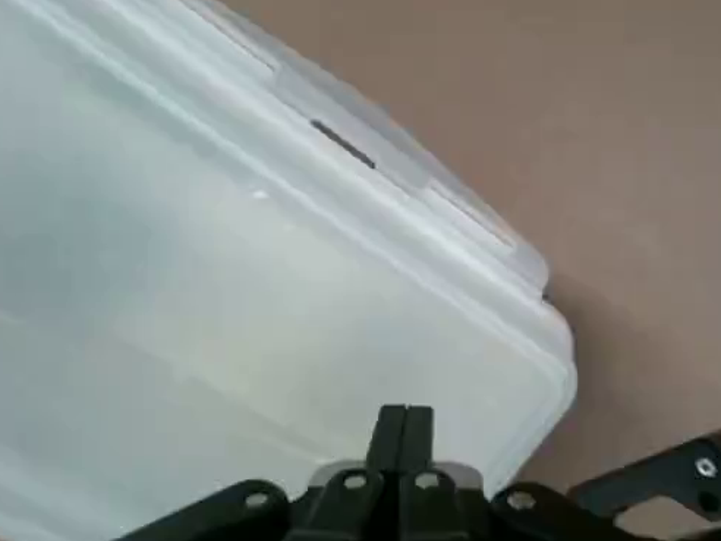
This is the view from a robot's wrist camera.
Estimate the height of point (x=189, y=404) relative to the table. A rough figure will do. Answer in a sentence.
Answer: It's 4 centimetres up.
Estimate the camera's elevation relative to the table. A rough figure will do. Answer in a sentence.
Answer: It's 29 centimetres up.
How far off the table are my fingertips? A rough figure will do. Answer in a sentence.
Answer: The tips are 15 centimetres up.
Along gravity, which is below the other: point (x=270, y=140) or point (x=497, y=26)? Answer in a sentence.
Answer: It's point (x=497, y=26).
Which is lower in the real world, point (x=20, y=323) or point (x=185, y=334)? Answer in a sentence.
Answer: Point (x=185, y=334) is lower.
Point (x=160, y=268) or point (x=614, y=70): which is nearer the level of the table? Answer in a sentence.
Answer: It's point (x=614, y=70).
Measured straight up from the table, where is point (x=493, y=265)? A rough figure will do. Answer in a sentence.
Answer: Its height is 12 centimetres.
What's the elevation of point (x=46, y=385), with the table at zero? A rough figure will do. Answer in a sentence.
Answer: It's 7 centimetres up.
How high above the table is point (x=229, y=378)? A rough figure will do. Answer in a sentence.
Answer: It's 2 centimetres up.
